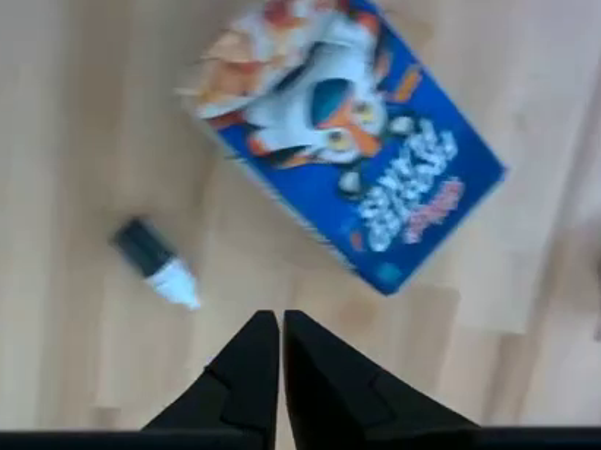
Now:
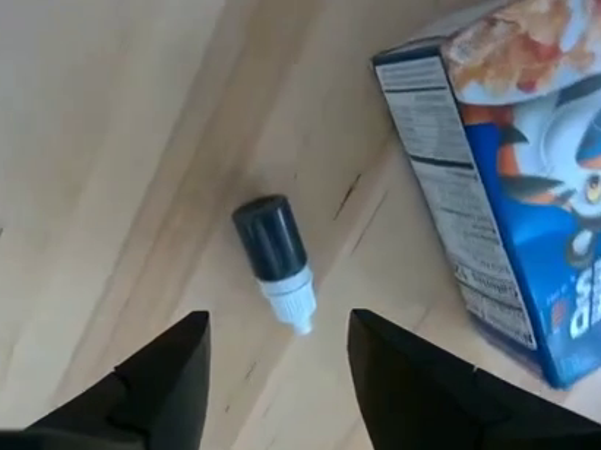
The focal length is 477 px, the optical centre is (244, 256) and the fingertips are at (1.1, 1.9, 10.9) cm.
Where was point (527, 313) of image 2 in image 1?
[334, 245]
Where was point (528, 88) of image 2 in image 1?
[247, 93]
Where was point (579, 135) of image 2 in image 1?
[302, 110]
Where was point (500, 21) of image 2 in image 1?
[206, 59]
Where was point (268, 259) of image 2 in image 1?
[144, 262]
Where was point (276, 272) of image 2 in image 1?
[150, 269]
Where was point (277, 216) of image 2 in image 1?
[137, 231]
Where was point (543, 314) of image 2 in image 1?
[342, 242]
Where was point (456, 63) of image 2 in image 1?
[188, 95]
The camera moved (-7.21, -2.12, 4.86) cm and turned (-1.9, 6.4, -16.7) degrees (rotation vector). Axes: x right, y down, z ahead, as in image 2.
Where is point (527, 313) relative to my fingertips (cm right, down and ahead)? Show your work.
In image 1: (334, 245)
Lens distortion: small
Without the rotation = (334, 245) rotated by (1.9, -6.4, 16.7) degrees = (282, 248)
Disparity in x = 282 - 527 = -245 px
Pixels from centre = 282 - 244 = 38 px
Depth = (focal length × move right - pixels from centre × move ahead) / disparity = (477 × (-7.21) - 38 × 4.86) / (-245) = (-3439.17 - 184.68) / (-245) = -3623.85 / (-245) = 14.8 cm
Right of the camera = (x - centre x) × depth / focal length = (527 - 244) × 14.8 / 477 = 8.8 cm
Down from the camera = (y - centre y) × depth / focal length = (313 - 256) × 14.8 / 477 = 1.8 cm
From the fingertips = (right, down, depth) - fingertips = (8.8, 1.8, 14.8) - (1.1, 1.9, 10.9) = (7.7, -0.1, 3.9) cm
Between the fingers? no
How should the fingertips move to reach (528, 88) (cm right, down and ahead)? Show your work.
In image 1: (247, 93)
Lens distortion: small
Without the rotation = (247, 93) rotated by (1.9, -6.4, 16.7) degrees = (244, 75)
Disparity in x = 244 - 528 = -284 px
Pixels from centre = 244 - 244 = 0 px
Depth = (focal length × move right - pixels from centre × move ahead) / disparity = (477 × (-7.21) - 0 × 4.86) / (-284) = (-3439.17 - 0) / (-284) = -3439.17 / (-284) = 12.1 cm
Right of the camera = (x - centre x) × depth / focal length = (528 - 244) × 12.1 / 477 = 7.2 cm
Down from the camera = (y - centre y) × depth / focal length = (88 - 256) × 12.1 / 477 = -4.3 cm
From the fingertips = (right, down, depth) - fingertips = (7.2, -4.3, 12.1) - (1.1, 1.9, 10.9) = (6.1, -6.2, 1.2) cm
Between the fingers? no
